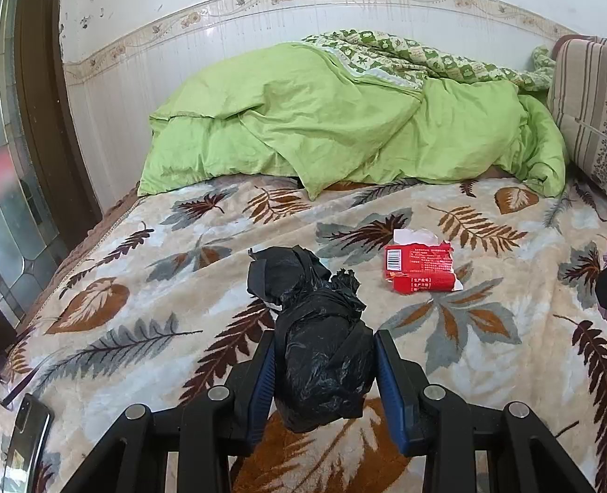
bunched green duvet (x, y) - (352, 125)
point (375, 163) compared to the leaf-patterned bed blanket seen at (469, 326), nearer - The leaf-patterned bed blanket seen at (469, 326)
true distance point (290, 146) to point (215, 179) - 8.1 inches
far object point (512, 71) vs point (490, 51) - Point (490, 51)
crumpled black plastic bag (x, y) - (314, 326)
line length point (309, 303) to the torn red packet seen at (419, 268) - 10.0 inches
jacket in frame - No
